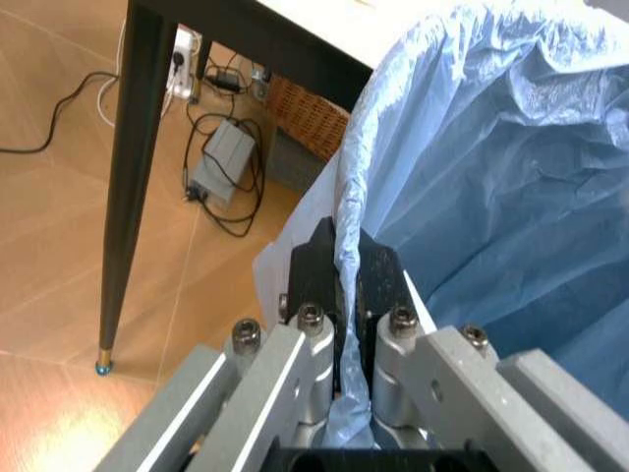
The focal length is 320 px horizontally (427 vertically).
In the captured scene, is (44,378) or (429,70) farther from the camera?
(44,378)

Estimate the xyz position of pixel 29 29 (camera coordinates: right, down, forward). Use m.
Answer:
(-0.915, -0.512, 1.031)

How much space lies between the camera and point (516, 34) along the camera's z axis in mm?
141

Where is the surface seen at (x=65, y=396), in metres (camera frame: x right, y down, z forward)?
(-0.538, 0.257, 0.692)

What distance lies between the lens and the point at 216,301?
917mm

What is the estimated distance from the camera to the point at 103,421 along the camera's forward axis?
0.701 metres

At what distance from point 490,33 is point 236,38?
18.6 cm

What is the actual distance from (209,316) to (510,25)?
34.29 inches

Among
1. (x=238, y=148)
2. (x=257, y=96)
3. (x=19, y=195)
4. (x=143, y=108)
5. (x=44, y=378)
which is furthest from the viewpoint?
(x=257, y=96)

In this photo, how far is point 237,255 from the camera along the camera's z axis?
100.3cm

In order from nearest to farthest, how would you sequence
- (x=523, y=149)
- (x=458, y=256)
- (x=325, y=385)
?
(x=325, y=385) → (x=523, y=149) → (x=458, y=256)

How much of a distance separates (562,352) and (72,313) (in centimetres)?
92.8

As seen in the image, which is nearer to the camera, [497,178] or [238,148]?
[497,178]

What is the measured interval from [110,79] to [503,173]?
4.117 ft

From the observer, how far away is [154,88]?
35.5cm

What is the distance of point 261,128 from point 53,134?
663mm

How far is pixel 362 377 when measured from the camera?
0.100 meters

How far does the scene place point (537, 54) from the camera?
5.73 inches

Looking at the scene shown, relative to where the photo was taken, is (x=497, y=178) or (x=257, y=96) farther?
(x=257, y=96)

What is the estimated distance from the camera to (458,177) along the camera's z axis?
0.198 metres

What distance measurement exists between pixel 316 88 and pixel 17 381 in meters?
0.809

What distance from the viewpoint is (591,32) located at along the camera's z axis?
0.142 m

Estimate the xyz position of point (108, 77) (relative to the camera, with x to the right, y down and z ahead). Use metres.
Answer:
(-0.694, -0.414, 1.079)
